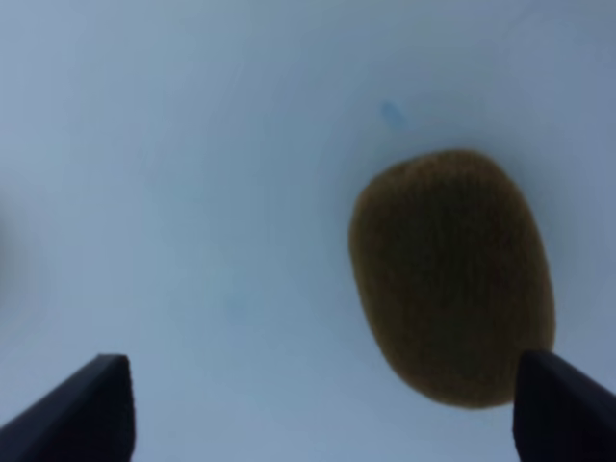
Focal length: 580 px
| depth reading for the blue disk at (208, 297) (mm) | Not found |
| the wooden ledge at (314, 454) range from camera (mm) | Wooden ledge not visible |
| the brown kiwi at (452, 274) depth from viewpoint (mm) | 198 |
